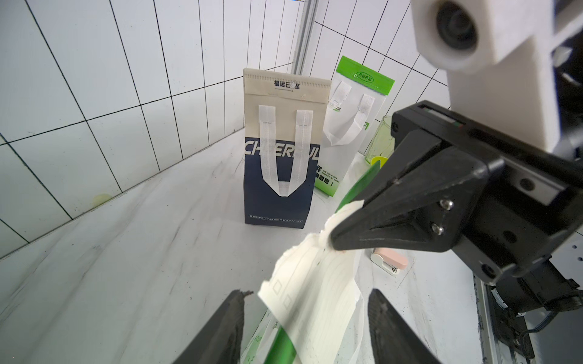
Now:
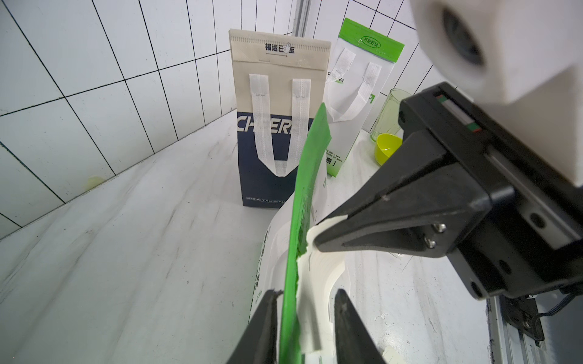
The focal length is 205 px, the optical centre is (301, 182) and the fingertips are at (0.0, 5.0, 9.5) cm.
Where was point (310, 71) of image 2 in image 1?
[312, 103]
